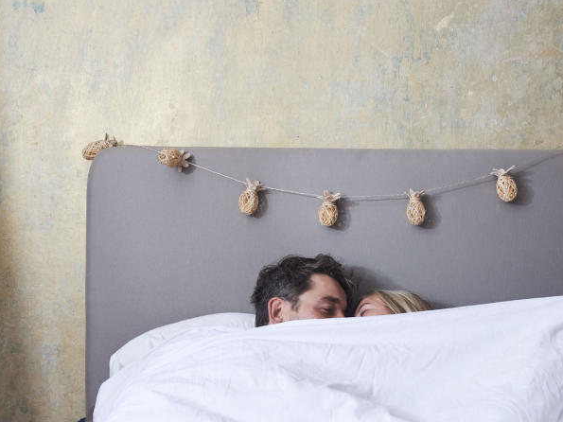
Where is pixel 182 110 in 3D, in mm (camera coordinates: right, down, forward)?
(-299, -305, 1834)

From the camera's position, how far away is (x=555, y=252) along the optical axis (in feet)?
5.19

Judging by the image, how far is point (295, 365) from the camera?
1197 mm

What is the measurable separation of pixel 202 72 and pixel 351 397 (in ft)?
3.72

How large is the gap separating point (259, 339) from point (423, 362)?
346 mm

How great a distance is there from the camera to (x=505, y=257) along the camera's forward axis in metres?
1.59

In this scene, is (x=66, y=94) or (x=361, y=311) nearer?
(x=361, y=311)

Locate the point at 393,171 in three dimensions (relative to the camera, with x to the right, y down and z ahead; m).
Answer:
(0.31, -0.11, 1.63)

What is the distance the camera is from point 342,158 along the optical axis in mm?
1650

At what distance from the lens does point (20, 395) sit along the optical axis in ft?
6.19

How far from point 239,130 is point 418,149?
0.54 meters

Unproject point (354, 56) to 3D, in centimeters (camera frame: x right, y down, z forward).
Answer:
(22, -46, 178)

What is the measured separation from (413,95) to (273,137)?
44cm

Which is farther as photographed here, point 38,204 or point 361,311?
point 38,204

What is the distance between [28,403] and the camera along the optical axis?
1.89 m

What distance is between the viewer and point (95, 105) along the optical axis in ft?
6.07

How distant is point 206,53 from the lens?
1.82m

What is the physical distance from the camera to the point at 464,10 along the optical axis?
1.75 metres

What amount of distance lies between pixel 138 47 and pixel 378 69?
723 millimetres

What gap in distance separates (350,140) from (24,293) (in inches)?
43.6
